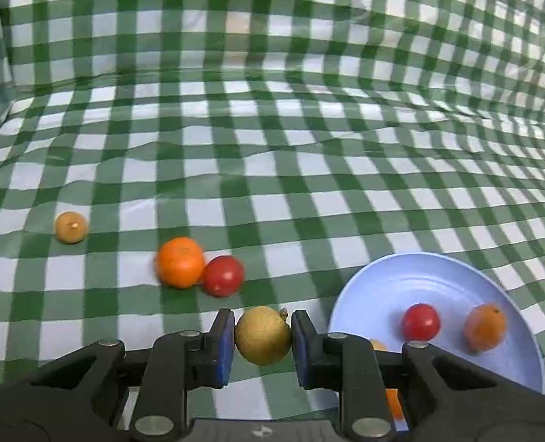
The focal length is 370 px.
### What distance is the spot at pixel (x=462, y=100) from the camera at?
~60.4 cm

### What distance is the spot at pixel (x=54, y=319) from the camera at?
~22.6 cm

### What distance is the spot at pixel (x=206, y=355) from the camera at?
~9.9 cm

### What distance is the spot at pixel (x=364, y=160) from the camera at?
~42.3 cm

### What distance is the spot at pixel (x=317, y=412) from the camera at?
~21.6 cm

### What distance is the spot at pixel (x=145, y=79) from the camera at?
~46.2 cm

